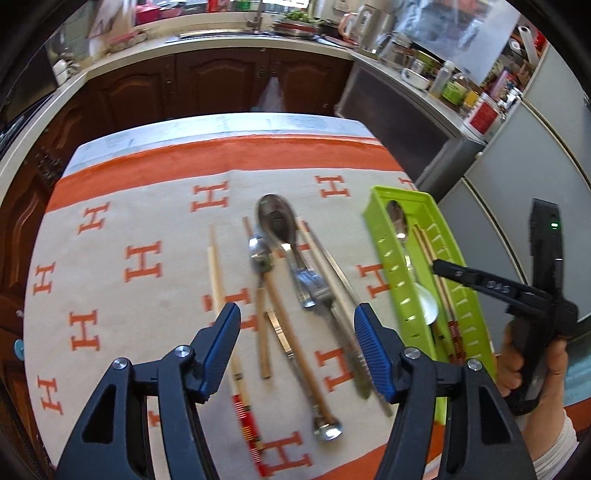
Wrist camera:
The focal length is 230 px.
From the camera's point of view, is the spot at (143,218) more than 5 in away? yes
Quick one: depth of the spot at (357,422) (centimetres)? about 17.1 cm
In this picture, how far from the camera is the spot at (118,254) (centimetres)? about 20.2 cm
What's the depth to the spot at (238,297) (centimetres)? about 21.4 cm
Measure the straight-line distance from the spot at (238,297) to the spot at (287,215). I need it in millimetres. about 100 mm
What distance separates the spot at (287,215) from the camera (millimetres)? about 243 mm
